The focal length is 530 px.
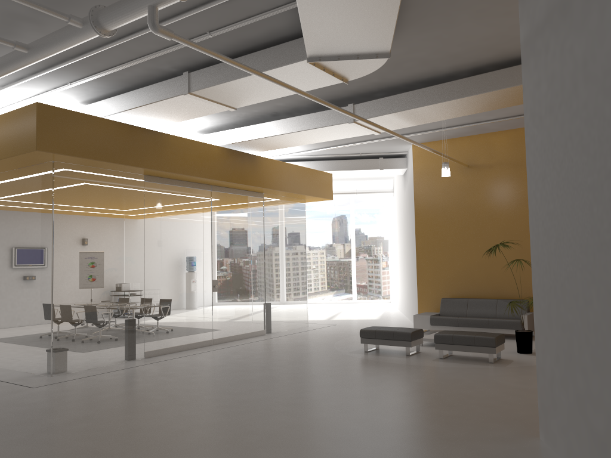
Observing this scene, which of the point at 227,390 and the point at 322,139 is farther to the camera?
the point at 322,139

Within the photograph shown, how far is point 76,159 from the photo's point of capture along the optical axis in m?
8.10

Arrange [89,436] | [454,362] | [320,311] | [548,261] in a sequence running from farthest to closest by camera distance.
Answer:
[320,311], [454,362], [89,436], [548,261]

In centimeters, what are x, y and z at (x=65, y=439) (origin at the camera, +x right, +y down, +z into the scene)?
(-228, 200, 502)

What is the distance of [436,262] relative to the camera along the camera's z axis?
12.6m

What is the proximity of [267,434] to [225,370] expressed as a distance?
10.7 ft

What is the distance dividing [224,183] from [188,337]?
315 cm

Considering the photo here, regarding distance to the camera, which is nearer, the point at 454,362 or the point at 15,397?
the point at 15,397

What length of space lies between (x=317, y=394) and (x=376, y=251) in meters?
14.8

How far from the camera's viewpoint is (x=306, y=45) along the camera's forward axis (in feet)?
19.9

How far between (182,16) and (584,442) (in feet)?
18.6

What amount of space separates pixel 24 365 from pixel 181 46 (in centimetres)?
555

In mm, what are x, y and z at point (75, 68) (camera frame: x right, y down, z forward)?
(-3325, -2316, 7649)

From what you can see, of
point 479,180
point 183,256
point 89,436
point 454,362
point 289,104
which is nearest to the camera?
point 89,436

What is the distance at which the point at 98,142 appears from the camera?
8272mm

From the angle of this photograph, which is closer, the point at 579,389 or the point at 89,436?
the point at 579,389

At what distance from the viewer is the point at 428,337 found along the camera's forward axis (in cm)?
1019

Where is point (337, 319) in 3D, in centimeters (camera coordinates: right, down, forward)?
(92, 259, 1517)

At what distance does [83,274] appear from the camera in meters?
8.47

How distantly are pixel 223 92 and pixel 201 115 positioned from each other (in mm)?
1312

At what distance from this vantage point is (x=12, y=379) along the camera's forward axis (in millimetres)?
7818

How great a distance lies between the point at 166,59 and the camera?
290 inches

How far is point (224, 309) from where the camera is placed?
11.1 m
